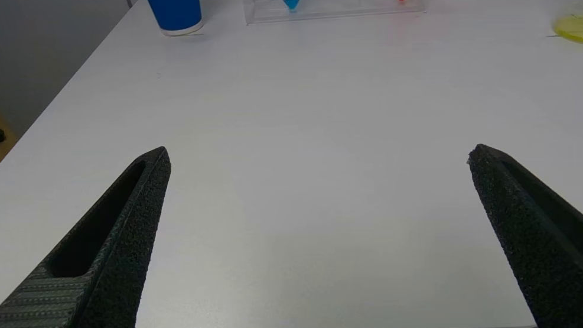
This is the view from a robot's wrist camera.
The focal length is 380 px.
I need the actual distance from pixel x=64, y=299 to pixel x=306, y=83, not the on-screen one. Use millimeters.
~362 millimeters.
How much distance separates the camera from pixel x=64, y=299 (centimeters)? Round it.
~7 centimeters.
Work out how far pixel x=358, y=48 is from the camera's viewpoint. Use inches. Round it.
~18 inches.
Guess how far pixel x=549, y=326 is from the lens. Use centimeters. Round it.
~8 centimeters.
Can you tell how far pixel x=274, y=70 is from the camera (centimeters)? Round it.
~44 centimeters.
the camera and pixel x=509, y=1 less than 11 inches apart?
Nope.
